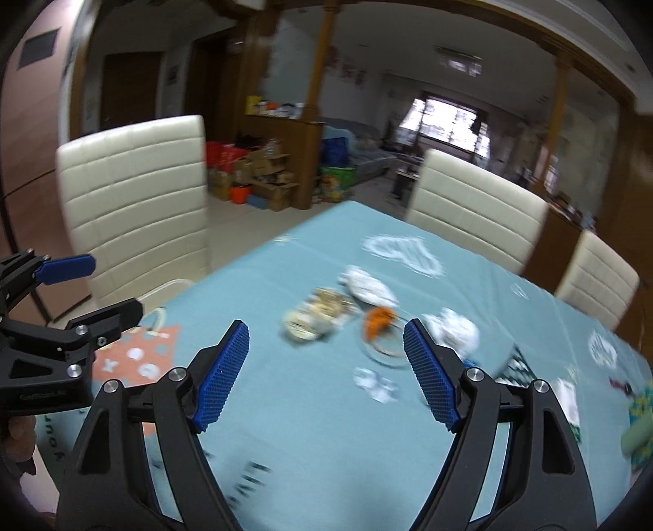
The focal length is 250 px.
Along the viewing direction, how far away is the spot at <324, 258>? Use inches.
16.3
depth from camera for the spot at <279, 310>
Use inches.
11.9
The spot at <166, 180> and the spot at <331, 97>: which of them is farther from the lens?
spot at <331, 97>
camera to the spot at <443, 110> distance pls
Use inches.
173.8
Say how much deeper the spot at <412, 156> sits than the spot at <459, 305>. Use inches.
174.9
